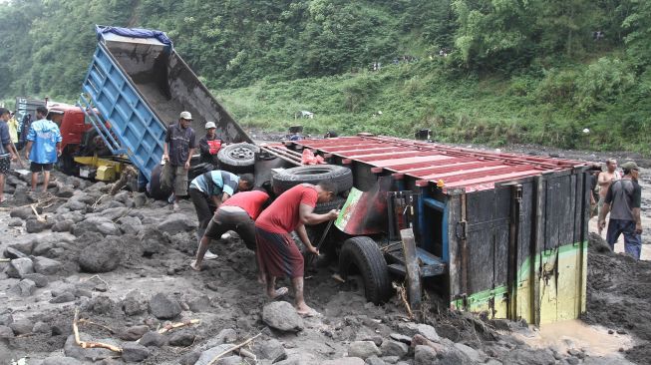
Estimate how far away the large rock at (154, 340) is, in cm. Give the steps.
Edges: (139, 339), (167, 340)
True size ≈ 20.1 cm
Apparent size = √((167 − 139)² + (340 − 339)²) = 28 px
Focal length ≈ 570 px
Distance from the camera = focal length × true size / apparent size = 570 × 20.1 / 28 = 409.2 cm
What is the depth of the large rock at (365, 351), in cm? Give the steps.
Edges: (347, 350), (379, 350)
True size ≈ 23.2 cm
Apparent size = 379 − 347 = 32 px
Distance from the camera = focal length × true size / apparent size = 570 × 23.2 / 32 = 413.2 cm
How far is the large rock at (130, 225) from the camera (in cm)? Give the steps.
Edges: (119, 226), (143, 226)
True size ≈ 30.7 cm
Apparent size = 143 − 119 = 24 px
Distance from the camera = focal length × true size / apparent size = 570 × 30.7 / 24 = 729.1 cm
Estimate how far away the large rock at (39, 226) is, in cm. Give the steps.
Edges: (25, 225), (51, 225)
True size ≈ 34.0 cm
Apparent size = 51 − 25 = 26 px
Distance from the camera = focal length × true size / apparent size = 570 × 34.0 / 26 = 745.4 cm
